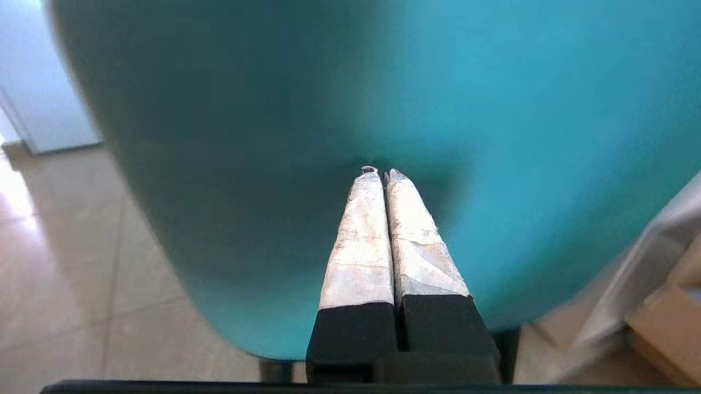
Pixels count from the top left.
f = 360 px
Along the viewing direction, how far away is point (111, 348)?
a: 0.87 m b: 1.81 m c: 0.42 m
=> a
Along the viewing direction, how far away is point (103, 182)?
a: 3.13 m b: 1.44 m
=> b
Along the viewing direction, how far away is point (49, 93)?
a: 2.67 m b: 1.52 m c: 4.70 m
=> b
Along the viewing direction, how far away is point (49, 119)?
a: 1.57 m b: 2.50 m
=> a
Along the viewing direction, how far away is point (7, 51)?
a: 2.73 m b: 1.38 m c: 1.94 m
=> b
